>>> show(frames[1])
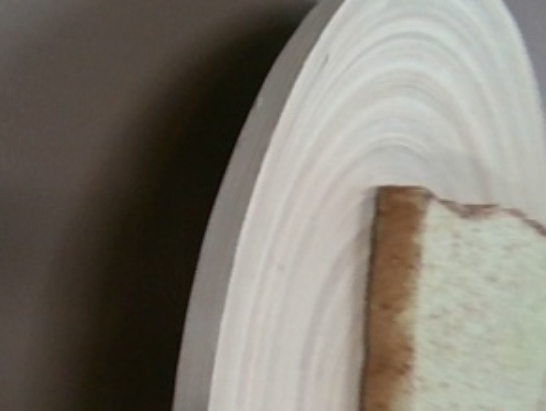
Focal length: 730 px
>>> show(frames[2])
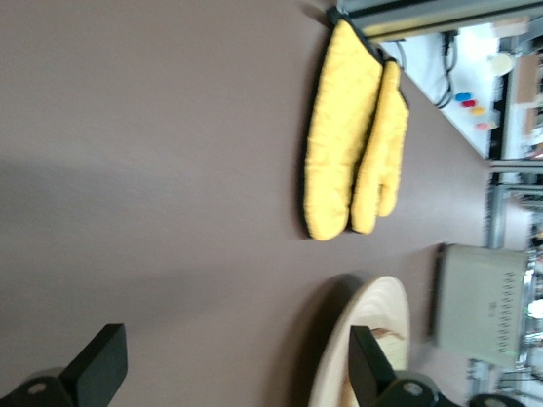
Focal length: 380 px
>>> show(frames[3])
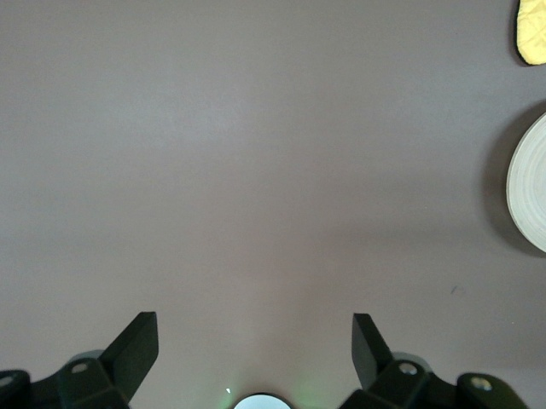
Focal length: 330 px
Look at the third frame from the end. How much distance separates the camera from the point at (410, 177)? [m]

0.266 m

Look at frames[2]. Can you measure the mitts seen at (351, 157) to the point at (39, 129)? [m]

0.329 m

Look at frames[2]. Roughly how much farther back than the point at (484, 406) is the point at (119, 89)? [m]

0.125 m

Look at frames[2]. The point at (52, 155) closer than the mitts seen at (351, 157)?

yes

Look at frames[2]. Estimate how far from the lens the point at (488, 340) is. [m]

0.810 m

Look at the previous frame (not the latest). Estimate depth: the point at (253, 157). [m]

0.327 m

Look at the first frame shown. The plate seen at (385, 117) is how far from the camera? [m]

0.244 m

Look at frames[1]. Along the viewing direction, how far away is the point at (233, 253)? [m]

0.144 m

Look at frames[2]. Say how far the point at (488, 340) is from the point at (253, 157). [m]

0.756 m

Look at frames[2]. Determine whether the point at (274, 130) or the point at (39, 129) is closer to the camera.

the point at (39, 129)

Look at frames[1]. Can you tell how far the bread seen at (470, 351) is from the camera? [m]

0.279 m

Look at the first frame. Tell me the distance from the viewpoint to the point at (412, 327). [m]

0.243 m

